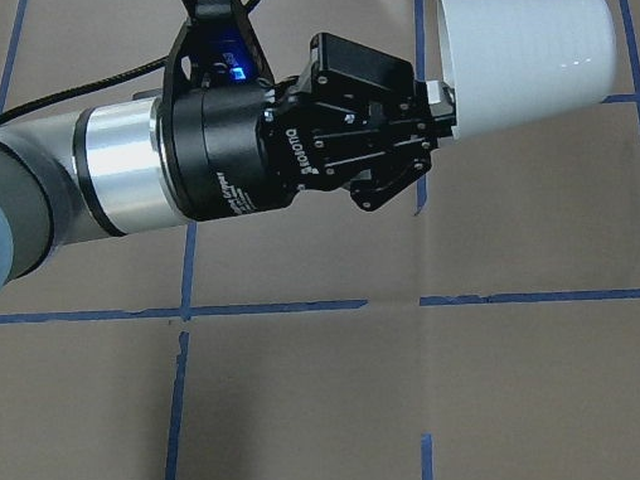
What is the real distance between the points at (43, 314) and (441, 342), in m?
0.408
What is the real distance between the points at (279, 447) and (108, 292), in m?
0.251
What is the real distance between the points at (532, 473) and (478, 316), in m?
0.163
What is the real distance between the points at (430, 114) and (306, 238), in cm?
44.7
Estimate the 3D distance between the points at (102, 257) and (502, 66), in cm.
62.0
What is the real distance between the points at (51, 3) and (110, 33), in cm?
10.3
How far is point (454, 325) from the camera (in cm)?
87.0
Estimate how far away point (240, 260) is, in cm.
91.3
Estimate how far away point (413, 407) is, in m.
0.837
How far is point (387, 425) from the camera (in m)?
0.832
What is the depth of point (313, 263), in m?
0.907
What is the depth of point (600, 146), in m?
0.945
